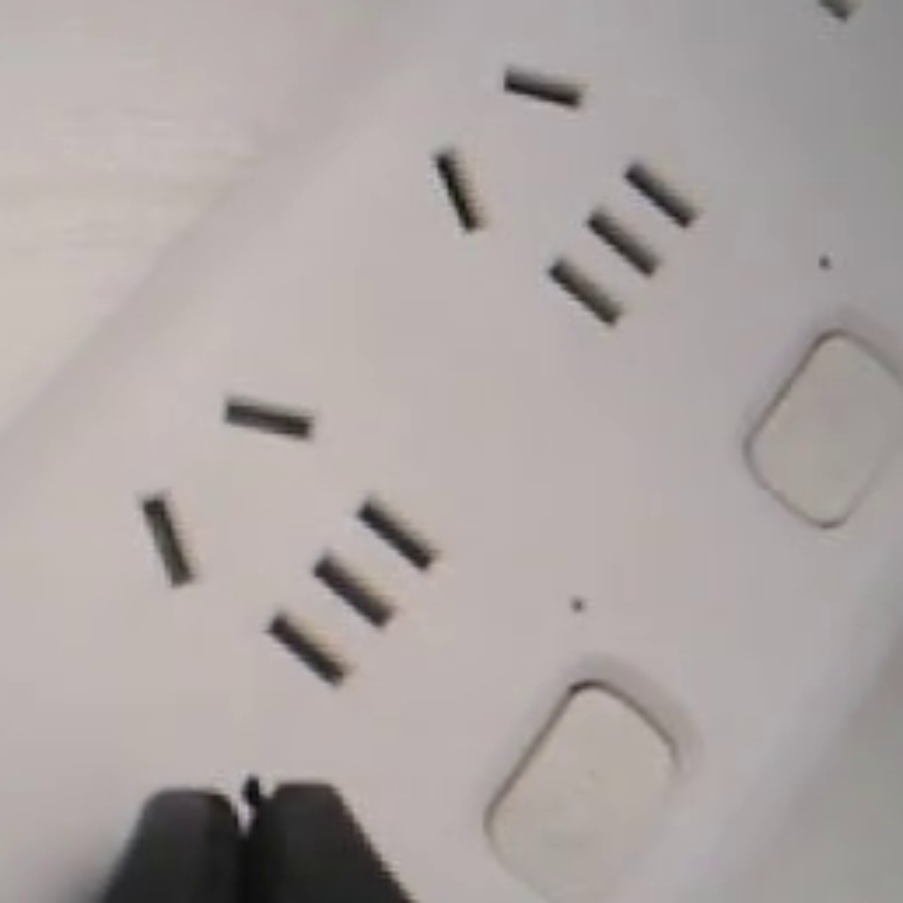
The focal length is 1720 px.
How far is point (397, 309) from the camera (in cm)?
15.3
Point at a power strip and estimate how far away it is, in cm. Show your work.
Position in the image: (523, 470)
Edges: (303, 138), (878, 661)
Size in the image = √((878 − 303)² + (661 − 138)²) = 777 px
Actual size ≈ 7.0 cm
Distance from the camera = focal length × actual size / size in the image = 1720 × 7.0 / 777 = 15.5 cm
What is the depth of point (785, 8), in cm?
17.1
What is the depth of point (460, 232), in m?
0.156
